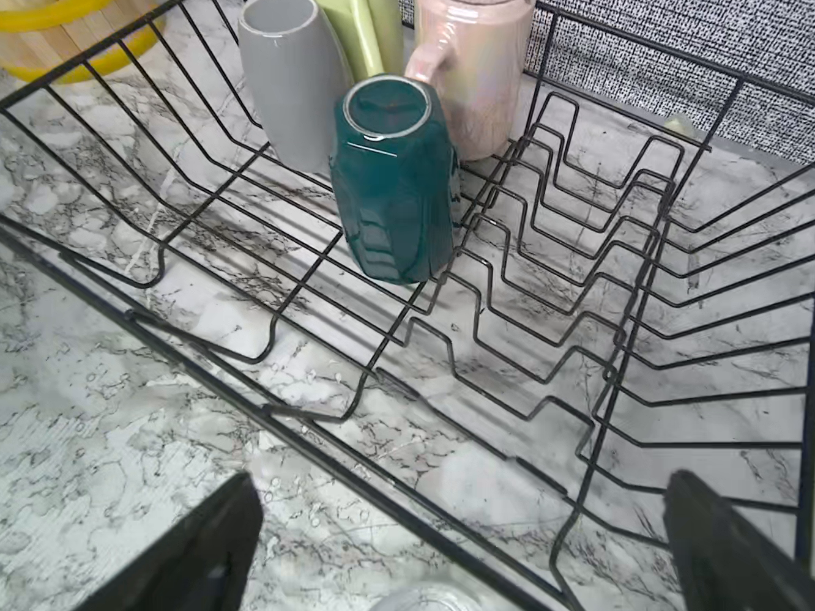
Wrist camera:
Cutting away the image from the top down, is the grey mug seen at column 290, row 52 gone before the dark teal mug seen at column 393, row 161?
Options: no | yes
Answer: yes
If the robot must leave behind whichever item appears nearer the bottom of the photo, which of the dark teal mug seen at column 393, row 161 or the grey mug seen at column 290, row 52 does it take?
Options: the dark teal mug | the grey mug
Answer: the grey mug
